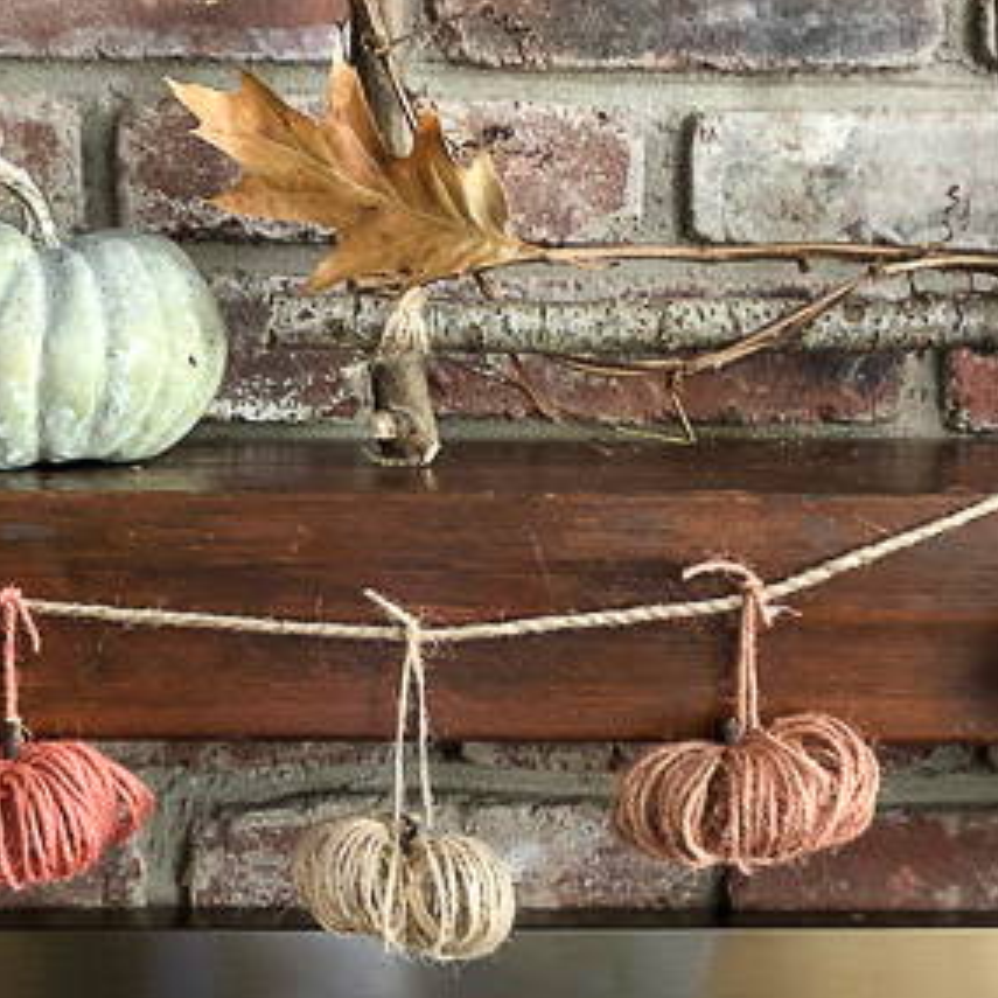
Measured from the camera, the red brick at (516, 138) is 103.2 cm away.
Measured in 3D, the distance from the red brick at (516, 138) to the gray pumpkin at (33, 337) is 24.0 cm.
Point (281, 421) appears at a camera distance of 104.7 cm.
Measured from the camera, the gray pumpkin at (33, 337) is 89.8 cm away.
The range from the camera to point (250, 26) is 102.6 cm.
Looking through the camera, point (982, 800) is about 109.1 cm away.
